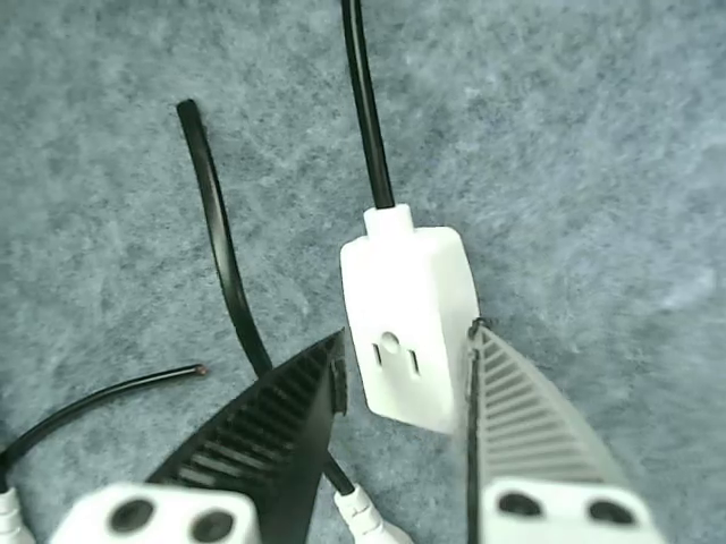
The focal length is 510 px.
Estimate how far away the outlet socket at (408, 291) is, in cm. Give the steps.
Real size ~ 5.3 cm
Opposite edges: (393, 207), (434, 431)
Size in the image = sqrt((434 - 393)**2 + (431 - 207)**2) = 228 px
Distance = focal length * real size / size in the image = 510 * 5.3 / 228 = 11.9 cm
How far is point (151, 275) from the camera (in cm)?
14.9
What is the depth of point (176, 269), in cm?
14.8
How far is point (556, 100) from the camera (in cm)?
12.7
